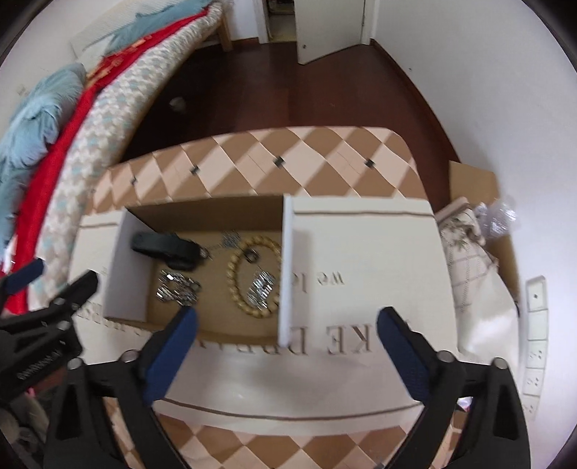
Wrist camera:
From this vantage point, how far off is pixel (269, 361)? Approximately 20.0 cm.
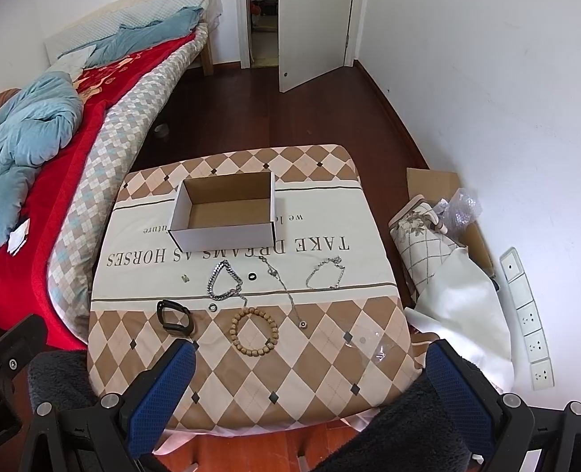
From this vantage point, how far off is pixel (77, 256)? Approximately 49.9 cm.
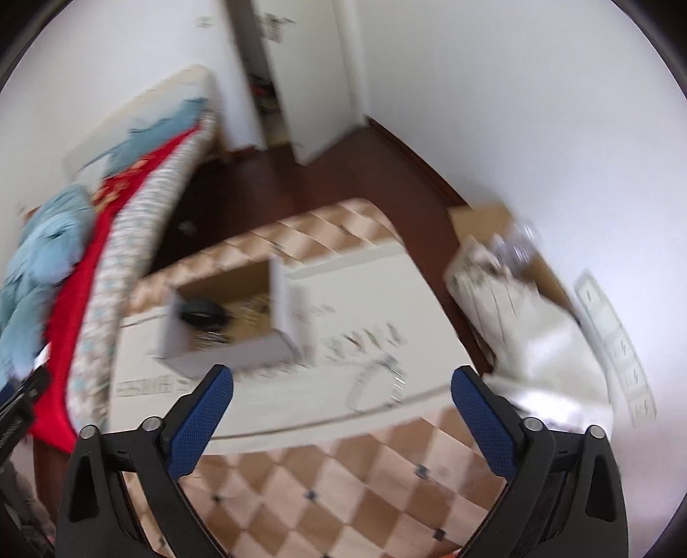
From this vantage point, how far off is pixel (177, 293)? Approximately 35.2 cm.
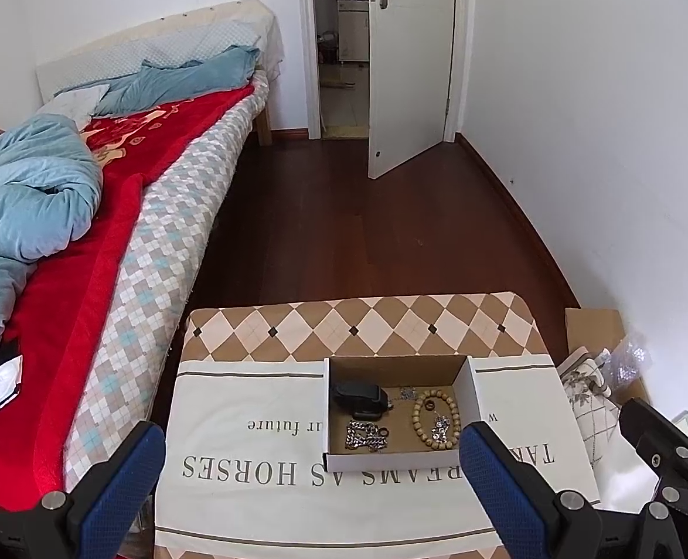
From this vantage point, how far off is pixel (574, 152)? Approximately 105.8 cm.
